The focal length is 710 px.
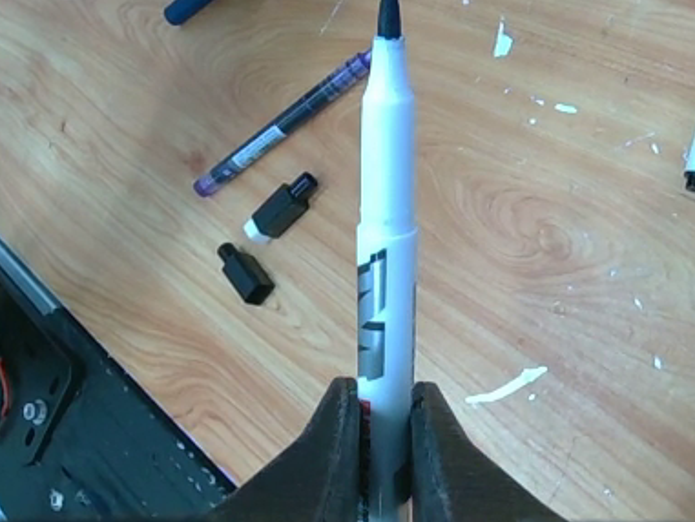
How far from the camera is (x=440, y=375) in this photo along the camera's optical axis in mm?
275

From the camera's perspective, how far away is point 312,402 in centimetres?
30.9

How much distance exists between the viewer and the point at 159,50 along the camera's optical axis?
1.370ft

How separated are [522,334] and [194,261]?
18.2cm

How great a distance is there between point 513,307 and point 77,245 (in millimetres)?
278

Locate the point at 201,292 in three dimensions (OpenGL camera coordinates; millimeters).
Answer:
(-73, -16, -361)

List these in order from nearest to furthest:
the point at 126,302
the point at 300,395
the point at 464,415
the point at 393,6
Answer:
the point at 393,6, the point at 464,415, the point at 300,395, the point at 126,302

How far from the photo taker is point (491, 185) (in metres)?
0.278

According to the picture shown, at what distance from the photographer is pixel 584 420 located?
0.239 metres

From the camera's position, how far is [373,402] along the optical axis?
0.122m

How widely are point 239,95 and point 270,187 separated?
0.057m

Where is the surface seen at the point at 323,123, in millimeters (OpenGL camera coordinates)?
(-10, 63, -335)

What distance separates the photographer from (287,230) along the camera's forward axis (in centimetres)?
33.5

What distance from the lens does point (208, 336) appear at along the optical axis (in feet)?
1.158

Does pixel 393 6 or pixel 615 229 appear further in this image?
pixel 615 229

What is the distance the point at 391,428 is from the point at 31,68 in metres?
0.461

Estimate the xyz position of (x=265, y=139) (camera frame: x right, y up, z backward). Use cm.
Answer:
(-3.8, 5.7, -34.3)

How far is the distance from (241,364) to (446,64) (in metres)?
0.163

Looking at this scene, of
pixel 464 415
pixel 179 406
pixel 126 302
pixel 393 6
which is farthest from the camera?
pixel 126 302

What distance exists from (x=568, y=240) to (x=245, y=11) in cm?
21.9

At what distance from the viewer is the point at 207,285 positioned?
360 millimetres

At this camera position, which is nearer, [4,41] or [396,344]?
[396,344]

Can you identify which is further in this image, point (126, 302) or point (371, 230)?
point (126, 302)
